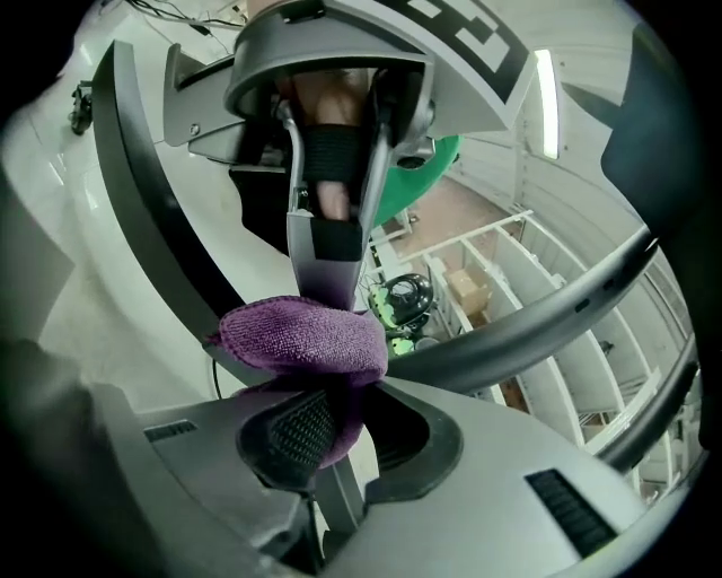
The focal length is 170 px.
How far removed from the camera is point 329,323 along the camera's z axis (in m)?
0.082

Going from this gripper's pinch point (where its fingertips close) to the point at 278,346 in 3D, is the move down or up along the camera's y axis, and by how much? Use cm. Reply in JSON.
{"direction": "up", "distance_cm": 2.9}

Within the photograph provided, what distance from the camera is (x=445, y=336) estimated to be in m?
1.105

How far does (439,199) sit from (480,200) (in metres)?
0.804

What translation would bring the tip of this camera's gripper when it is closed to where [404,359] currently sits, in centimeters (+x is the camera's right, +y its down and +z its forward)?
(4.5, 0.4, 2.6)

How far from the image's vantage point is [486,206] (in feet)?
8.121

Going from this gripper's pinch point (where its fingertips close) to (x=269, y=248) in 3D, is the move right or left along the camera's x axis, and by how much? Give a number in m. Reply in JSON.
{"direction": "left", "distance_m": 0.187}

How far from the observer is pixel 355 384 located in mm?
87

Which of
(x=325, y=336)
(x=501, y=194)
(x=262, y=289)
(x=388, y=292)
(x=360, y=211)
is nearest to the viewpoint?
(x=360, y=211)

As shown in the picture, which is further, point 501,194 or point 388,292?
point 501,194

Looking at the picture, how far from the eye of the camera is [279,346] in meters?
0.067

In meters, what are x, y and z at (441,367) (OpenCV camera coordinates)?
(0.060, 0.056, 0.110)

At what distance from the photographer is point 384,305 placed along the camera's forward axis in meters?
1.007

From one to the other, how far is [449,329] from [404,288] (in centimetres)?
101.8

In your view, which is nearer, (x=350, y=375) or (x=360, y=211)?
(x=360, y=211)

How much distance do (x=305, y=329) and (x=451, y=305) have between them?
1.336 metres

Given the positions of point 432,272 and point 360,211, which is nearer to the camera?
point 360,211

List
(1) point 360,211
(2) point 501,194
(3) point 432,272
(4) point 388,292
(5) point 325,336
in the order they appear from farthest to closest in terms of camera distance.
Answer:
(2) point 501,194 → (3) point 432,272 → (4) point 388,292 → (5) point 325,336 → (1) point 360,211

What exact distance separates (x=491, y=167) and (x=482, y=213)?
107.0 cm

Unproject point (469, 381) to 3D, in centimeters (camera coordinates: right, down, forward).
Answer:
(7.8, 6.4, 10.0)

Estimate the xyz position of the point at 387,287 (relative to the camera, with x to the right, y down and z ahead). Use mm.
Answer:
(179, -20, 1038)

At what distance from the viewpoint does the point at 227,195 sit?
0.843 ft

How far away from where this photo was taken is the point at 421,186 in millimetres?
425

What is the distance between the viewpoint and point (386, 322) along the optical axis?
99.5 centimetres

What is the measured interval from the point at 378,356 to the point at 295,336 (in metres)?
0.046

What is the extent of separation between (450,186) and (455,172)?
725 mm

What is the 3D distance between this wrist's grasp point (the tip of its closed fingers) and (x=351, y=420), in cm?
3.2
